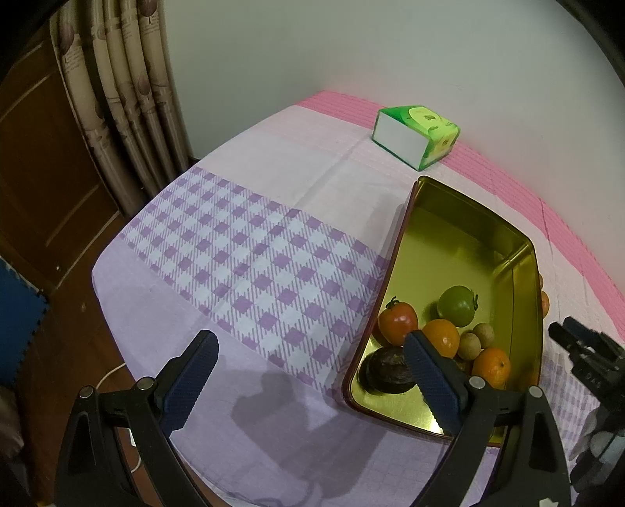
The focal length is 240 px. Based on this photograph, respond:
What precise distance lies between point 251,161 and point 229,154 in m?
0.04

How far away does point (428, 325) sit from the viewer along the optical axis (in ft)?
0.56

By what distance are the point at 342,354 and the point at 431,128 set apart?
31.8 centimetres

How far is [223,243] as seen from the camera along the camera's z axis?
0.730ft

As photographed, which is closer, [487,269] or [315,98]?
[487,269]

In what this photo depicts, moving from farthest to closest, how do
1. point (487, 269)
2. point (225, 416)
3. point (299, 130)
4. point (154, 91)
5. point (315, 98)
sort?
point (154, 91) > point (315, 98) > point (299, 130) > point (487, 269) > point (225, 416)

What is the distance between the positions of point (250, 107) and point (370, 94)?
38.7 cm

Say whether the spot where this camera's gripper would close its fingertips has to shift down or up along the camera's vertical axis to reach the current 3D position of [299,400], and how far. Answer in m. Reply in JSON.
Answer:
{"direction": "down", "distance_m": 0.065}

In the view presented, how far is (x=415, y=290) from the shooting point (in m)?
0.21

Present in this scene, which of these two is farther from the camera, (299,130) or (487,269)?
(299,130)

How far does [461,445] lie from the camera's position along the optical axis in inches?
1.55

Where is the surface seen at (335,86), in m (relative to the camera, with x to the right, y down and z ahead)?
(0.058, -0.425, 0.453)

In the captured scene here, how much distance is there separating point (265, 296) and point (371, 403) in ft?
0.40

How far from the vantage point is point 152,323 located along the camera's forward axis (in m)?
0.18

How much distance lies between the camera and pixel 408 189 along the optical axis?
28.5cm

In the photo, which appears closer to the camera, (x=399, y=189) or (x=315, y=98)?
(x=399, y=189)

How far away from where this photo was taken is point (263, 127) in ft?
1.12

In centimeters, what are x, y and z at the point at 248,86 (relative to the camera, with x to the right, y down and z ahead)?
(-18.4, -53.1, 55.0)

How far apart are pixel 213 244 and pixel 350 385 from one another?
177 millimetres

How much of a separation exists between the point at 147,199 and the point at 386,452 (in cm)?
117.6

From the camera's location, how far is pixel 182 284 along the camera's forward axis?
198 mm

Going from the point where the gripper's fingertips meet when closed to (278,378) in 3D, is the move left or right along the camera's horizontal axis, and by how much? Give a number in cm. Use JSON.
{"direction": "left", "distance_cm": 2.4}

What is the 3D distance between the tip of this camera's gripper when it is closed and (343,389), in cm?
4.3

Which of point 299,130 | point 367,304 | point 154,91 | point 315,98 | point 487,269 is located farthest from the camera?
point 154,91

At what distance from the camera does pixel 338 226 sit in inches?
9.46

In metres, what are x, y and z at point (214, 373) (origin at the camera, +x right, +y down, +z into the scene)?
(-0.075, 0.084, 0.162)

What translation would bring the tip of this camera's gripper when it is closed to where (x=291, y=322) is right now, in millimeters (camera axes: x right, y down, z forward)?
(-15, 11, 57)
